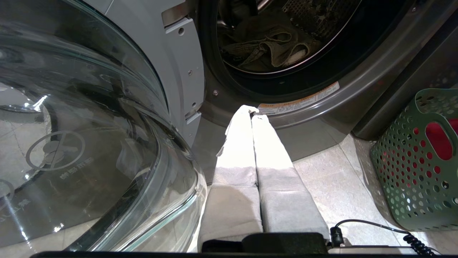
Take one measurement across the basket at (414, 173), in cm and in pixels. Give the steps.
Physical size ≈ 39.4 cm
Opposite edges: (414, 99), (414, 230)
Size in pixels = 230 - 99 = 131 px
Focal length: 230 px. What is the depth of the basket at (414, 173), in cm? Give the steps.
Depth = focal length * physical size / size in pixels = 230 * 39.4 / 131 = 69.2 cm
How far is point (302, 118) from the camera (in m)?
0.635
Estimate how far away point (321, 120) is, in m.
0.679
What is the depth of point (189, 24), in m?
0.280
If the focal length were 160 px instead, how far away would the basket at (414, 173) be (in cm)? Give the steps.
Depth = focal length * physical size / size in pixels = 160 * 39.4 / 131 = 48.1 cm
